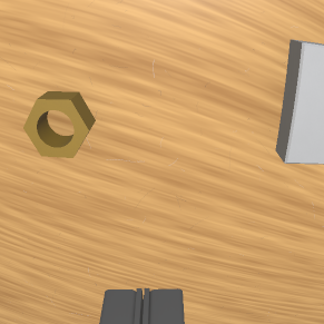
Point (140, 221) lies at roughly 208 mm from the camera.
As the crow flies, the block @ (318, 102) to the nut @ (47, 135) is 146 mm.
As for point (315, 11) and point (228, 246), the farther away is point (228, 246).
